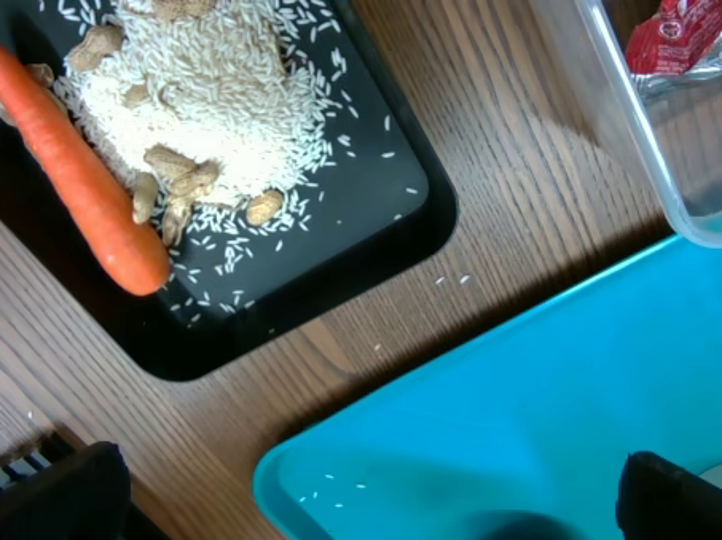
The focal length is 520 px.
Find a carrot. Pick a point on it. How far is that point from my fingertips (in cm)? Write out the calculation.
Where the fingertips would meet: at (369, 471), depth ≈ 9.5 cm
Carrot: at (72, 160), depth ≈ 24.1 cm
Ahead = object depth − fingertip depth = 24.1 − 9.5 = 14.6 cm
Right of the fingertips ≈ -14.1 cm
Down from the fingertips ≈ -9.4 cm
Straight-line distance = √(ahead² + right² + down²) = √(14.6² + (-14.1)² + (-9.4)²) = 22.4 cm
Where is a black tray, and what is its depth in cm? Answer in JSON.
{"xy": [397, 198], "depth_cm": 26.9}
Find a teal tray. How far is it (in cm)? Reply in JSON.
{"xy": [501, 416], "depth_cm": 33.0}
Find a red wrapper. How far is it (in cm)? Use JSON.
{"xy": [684, 34], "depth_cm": 19.5}
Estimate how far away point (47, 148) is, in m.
0.24
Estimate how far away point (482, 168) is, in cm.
26.3
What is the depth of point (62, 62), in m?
0.24
